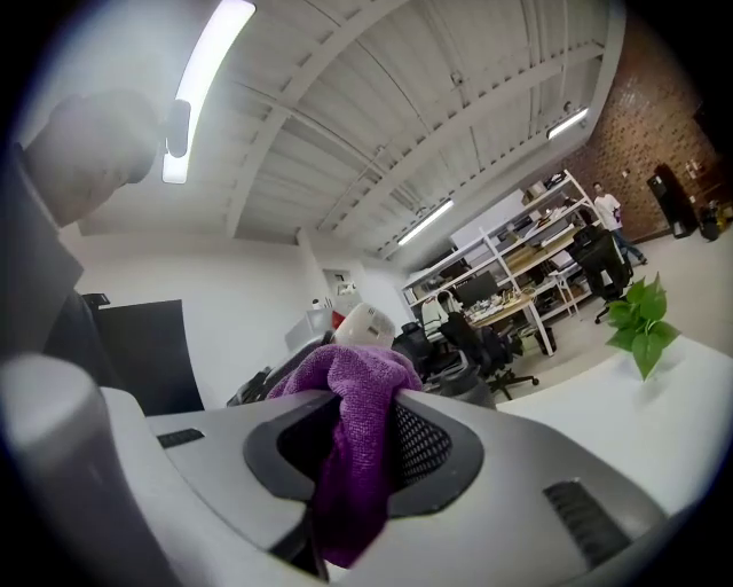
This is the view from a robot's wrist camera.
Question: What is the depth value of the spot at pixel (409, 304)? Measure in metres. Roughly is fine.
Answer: 3.5 meters

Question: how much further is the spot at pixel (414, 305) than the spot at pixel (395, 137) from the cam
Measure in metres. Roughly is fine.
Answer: 1.9 meters

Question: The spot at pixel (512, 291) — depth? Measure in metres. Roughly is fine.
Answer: 2.1 meters

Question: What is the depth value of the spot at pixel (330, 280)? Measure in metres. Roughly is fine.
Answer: 2.1 meters

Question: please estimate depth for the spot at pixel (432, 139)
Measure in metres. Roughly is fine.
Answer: 1.6 meters

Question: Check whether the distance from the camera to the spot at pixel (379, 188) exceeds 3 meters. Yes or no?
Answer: no

